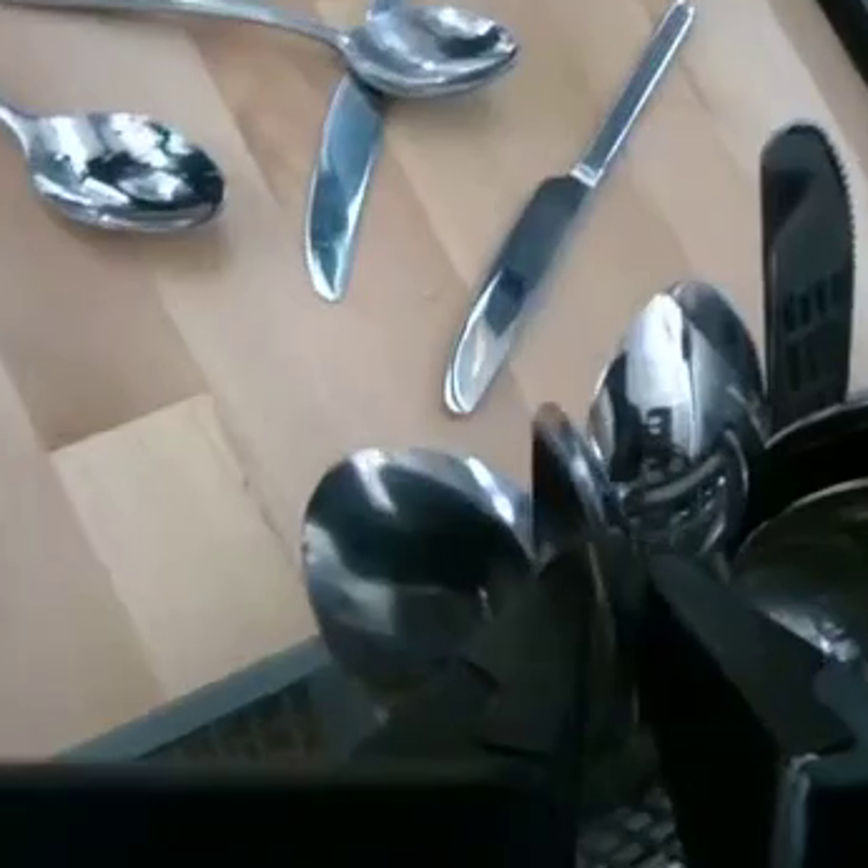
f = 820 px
Q: To crop the spoon near x=425, y=51 out of this picture while leaving the slim shiny utensil near x=129, y=179 in, which edge, right or left, should the crop come from?
a) left b) right
A: b)
Q: If something were placed exactly halfway between the knife near x=352, y=129 and the slim shiny utensil near x=129, y=179, would it appear to the right of the knife near x=352, y=129?
a) yes b) no
A: b)
Q: For 'the gripper does not have the knife near x=352, y=129 on its ___ side' to be inaccurate in the camera view, which word goes in the blank, left or right?
a) left b) right
A: a)
